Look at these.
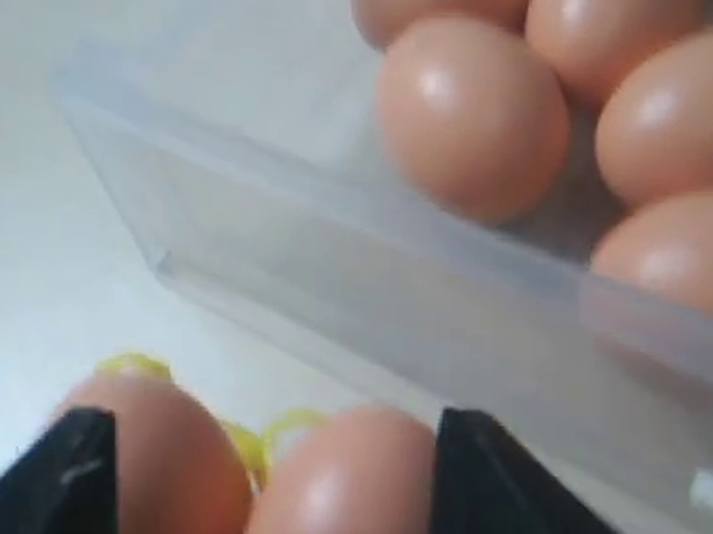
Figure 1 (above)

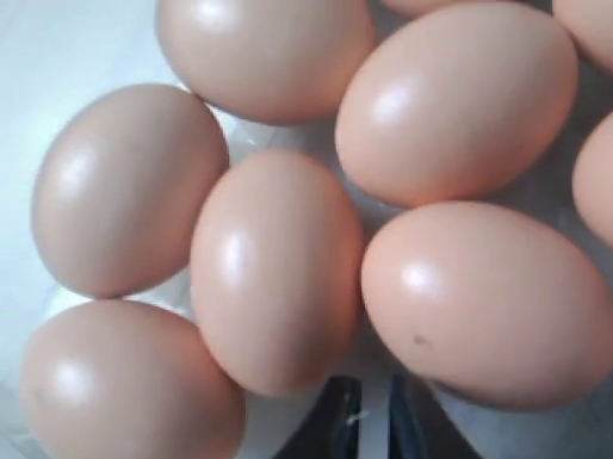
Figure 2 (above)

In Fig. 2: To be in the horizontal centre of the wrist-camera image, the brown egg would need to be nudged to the left.
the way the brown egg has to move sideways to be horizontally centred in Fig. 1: left.
